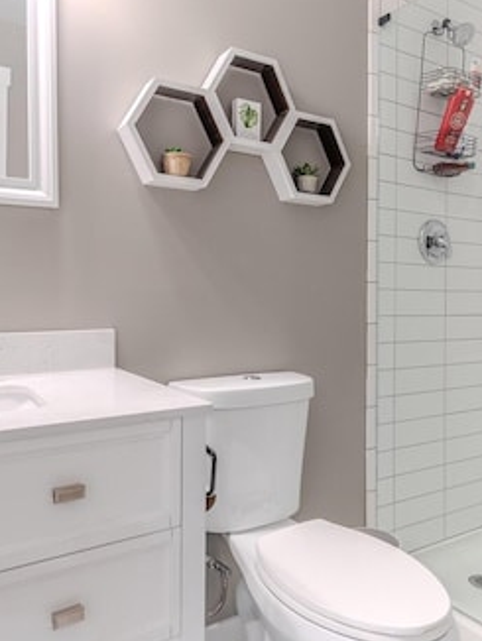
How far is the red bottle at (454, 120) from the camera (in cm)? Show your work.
Edges: (466, 86), (442, 154)
Actual size ≈ 26.2 cm
Size in pixels = sqrt((466 - 442)^2 + (154 - 86)^2) = 72 px
Focal length ≈ 560 px
Depth = focal length * actual size / size in pixels = 560 * 26.2 / 72 = 203.8 cm
